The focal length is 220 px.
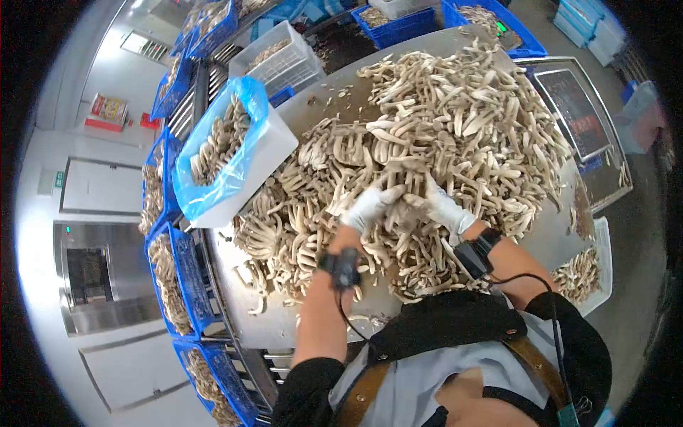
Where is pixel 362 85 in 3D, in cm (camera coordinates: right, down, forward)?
(4.7, -45.2, 63.2)

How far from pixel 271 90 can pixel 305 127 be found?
110.5 cm

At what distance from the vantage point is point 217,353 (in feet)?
2.50

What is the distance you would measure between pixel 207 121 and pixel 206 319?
870 mm

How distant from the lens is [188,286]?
2.535 ft

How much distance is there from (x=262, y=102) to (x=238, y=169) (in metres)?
0.18

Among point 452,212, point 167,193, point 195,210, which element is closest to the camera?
point 452,212

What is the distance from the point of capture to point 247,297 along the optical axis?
2.498ft

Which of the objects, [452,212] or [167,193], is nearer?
[452,212]

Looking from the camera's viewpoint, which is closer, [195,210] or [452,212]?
[452,212]

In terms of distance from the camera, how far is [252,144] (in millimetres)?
442

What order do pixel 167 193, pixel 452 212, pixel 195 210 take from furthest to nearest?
pixel 167 193 → pixel 195 210 → pixel 452 212

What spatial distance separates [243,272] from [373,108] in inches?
28.46

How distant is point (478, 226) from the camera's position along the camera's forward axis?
0.45 meters

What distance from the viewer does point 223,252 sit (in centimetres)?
82.7

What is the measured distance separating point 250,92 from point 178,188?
0.39 meters

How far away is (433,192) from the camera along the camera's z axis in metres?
0.41

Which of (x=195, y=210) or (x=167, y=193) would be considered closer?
(x=195, y=210)

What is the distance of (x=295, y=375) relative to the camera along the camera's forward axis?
25.0 centimetres

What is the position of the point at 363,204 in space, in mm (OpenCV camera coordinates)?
(29, -31, 424)

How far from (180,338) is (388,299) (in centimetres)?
105.4

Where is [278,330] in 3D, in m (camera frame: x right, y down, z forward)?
(-0.276, 0.434, 0.750)

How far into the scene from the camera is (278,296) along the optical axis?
0.72 meters
